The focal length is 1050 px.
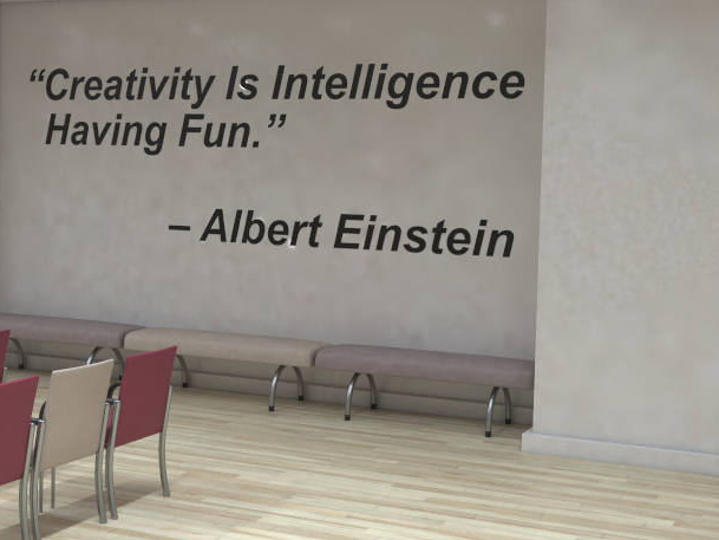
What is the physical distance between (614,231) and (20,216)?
6.03 meters

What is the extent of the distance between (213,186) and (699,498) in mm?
5076

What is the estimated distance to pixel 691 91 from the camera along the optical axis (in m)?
6.76

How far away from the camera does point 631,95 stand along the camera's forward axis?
22.8ft

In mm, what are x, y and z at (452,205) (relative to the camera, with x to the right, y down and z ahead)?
(758, -528, 8458)

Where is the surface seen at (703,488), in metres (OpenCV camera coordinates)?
(2.16, 1.38, 6.50)

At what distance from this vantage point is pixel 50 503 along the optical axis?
6.11 meters

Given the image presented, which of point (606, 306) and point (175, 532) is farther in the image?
point (606, 306)

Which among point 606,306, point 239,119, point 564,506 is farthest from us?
point 239,119

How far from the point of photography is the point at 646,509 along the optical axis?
19.9ft

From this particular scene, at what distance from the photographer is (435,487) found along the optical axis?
256 inches

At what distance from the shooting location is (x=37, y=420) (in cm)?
531

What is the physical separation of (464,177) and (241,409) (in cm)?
261

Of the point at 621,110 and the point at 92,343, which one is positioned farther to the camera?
the point at 92,343

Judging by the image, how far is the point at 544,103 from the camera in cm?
721

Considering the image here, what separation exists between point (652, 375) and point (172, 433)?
11.4 ft

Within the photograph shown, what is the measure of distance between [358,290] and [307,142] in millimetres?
1340

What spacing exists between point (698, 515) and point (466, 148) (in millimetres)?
3576

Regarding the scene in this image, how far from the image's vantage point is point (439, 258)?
854 centimetres

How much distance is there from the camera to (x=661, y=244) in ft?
22.7

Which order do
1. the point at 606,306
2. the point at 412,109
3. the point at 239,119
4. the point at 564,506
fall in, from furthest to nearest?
the point at 239,119 > the point at 412,109 > the point at 606,306 > the point at 564,506

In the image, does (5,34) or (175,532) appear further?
(5,34)

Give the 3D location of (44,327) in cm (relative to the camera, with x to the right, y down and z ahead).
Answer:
(-279, 51, 962)
